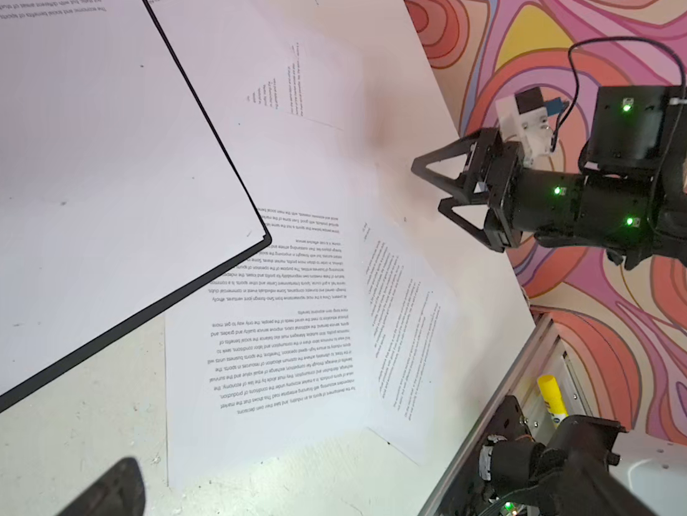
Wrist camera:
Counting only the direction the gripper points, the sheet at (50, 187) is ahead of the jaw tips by 8.0 in.
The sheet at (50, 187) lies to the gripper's left.
